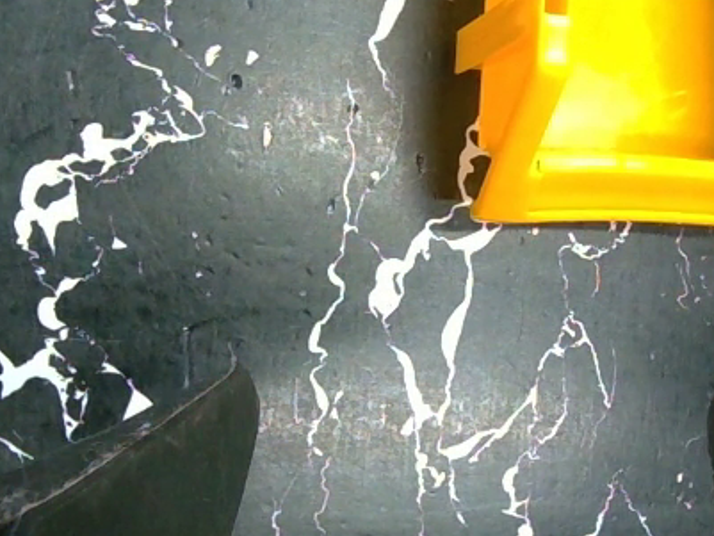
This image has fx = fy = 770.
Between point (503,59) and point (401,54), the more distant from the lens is point (401,54).
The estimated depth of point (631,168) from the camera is 22.9 cm.
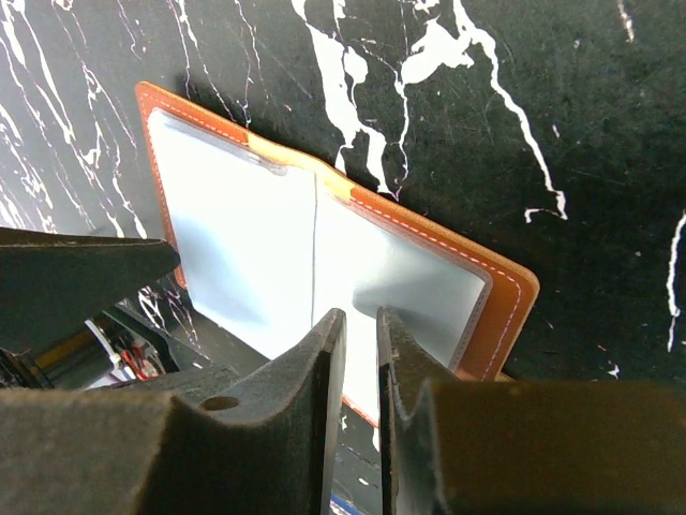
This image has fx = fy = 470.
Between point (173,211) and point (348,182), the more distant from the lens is point (173,211).
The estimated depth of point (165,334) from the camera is 34.7 cm.
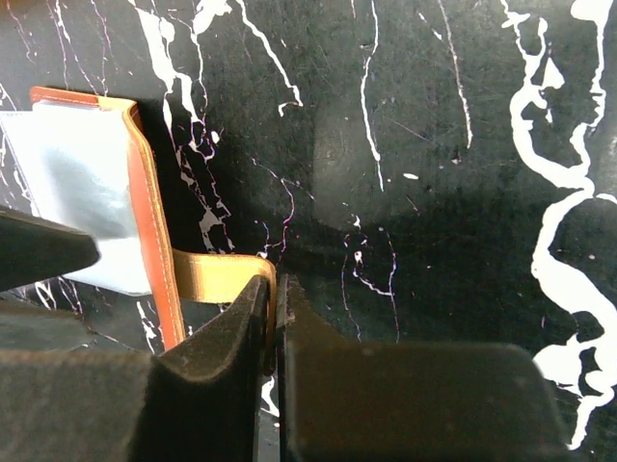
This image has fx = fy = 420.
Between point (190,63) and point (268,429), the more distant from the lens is point (268,429).
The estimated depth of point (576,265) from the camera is 11.4 cm.
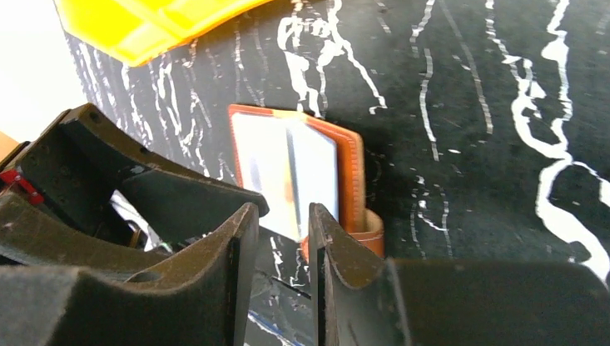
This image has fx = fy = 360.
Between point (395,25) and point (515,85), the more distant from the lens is point (395,25).
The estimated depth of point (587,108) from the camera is 13.3 cm.
